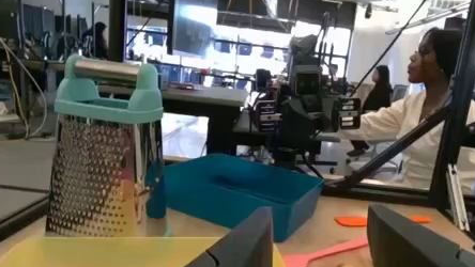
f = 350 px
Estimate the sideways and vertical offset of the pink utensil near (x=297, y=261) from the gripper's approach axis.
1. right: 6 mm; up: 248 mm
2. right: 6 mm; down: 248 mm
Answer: 2. right: 6 mm; down: 248 mm
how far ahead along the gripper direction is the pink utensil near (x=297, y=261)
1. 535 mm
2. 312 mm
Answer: 2. 312 mm
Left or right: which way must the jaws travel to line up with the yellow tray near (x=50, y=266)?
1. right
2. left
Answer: 2. left
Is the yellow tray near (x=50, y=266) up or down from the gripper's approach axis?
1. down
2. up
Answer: 1. down
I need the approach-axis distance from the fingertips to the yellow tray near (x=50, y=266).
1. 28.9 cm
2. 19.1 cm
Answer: 2. 19.1 cm
